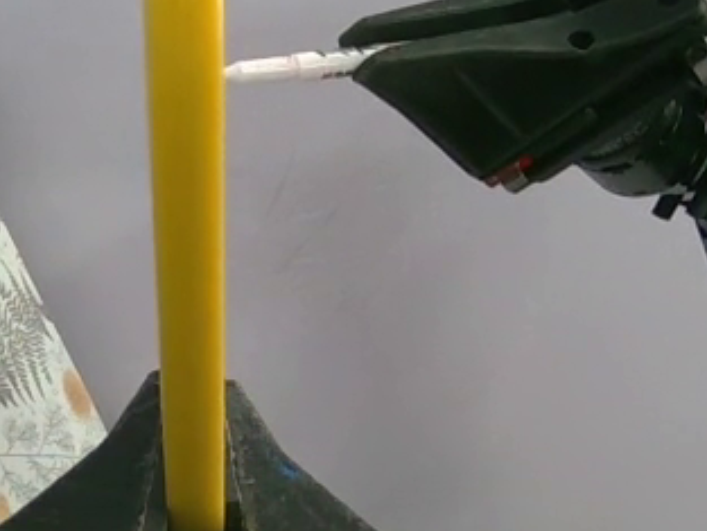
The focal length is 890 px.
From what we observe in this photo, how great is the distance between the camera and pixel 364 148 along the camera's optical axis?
694 millimetres

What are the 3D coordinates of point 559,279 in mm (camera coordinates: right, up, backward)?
(156, -11, -720)

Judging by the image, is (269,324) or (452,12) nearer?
(452,12)

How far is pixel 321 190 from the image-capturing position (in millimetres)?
699

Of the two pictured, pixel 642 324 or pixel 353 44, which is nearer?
pixel 353 44

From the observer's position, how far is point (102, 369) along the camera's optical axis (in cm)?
71.4

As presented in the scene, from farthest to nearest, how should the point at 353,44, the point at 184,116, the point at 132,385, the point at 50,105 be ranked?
the point at 132,385, the point at 50,105, the point at 353,44, the point at 184,116

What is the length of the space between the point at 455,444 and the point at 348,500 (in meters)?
0.101

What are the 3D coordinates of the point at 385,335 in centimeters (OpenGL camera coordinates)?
(2.3, -5.6, -72.5)

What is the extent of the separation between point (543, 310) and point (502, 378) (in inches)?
2.48

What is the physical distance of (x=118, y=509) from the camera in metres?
0.087

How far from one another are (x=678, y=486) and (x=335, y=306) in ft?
1.037

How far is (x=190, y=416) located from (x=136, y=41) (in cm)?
63.6

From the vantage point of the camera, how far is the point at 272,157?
692 mm

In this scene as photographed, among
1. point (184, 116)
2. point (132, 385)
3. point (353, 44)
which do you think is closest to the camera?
point (184, 116)

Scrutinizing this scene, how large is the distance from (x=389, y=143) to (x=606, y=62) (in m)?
0.362

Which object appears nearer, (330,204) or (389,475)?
(330,204)

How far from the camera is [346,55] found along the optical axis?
31.5cm

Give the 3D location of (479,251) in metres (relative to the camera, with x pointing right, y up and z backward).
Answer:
(0.096, 0.010, -0.714)

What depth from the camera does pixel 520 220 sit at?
0.710 metres

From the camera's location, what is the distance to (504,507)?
0.759 meters

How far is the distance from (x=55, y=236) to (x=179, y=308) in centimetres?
65.4

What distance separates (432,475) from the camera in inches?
29.55
